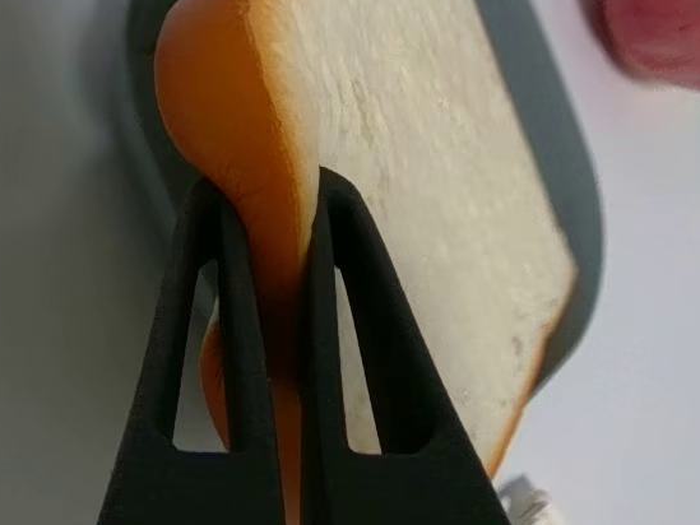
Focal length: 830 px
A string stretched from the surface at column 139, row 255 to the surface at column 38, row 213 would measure 0.025 meters.
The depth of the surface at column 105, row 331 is 0.168 meters.
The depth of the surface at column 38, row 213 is 0.161 meters.
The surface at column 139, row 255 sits 0.176 meters from the camera.
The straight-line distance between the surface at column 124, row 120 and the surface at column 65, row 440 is 0.070 meters.
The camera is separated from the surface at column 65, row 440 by 0.159 meters.
